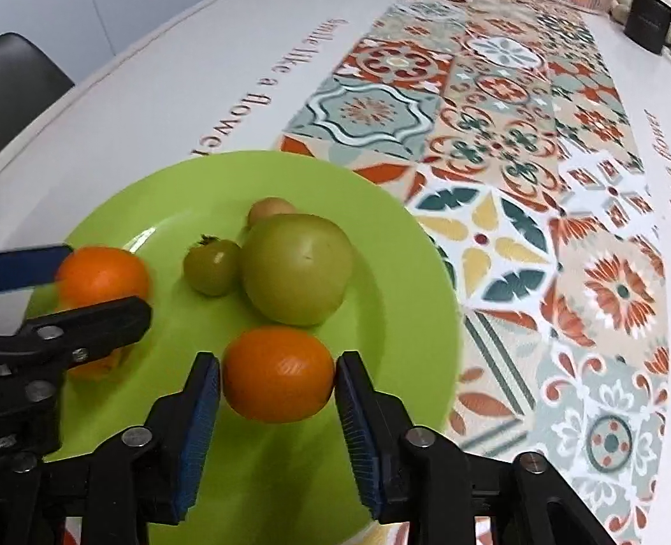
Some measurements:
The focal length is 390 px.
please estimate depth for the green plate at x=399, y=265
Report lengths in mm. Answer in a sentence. The green plate at x=399, y=265 is at a depth of 185 mm.
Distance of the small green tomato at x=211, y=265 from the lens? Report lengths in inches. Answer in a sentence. The small green tomato at x=211, y=265 sits 6.9 in from the camera.
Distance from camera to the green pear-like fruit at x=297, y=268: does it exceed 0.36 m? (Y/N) N
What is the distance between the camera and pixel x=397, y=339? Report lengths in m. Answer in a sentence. The distance from the camera to pixel x=397, y=339 is 0.168 m.
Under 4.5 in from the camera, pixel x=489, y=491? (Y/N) Y
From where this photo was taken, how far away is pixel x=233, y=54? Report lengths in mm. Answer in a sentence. The camera is separated from pixel x=233, y=54 by 353 mm.
